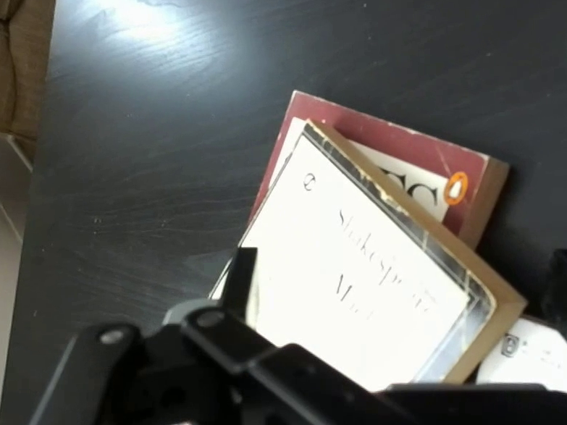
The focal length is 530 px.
Query: How far into the scene is the point at (20, 336), counting from the camera (mm)?
Result: 487 millimeters
Query: Which lies at the greater depth: the point at (253, 131) or the point at (302, 248)?
Result: the point at (253, 131)
Query: which is nearer, the point at (49, 191) or the point at (351, 232)
Result: the point at (351, 232)
Query: Compare the depth of the point at (265, 77) and the point at (529, 376); which is closer to the camera?
Result: the point at (529, 376)
Query: Roughly how far is the point at (265, 77) from the point at (253, 131) in the actual scene (mm)?
Result: 29 millimeters
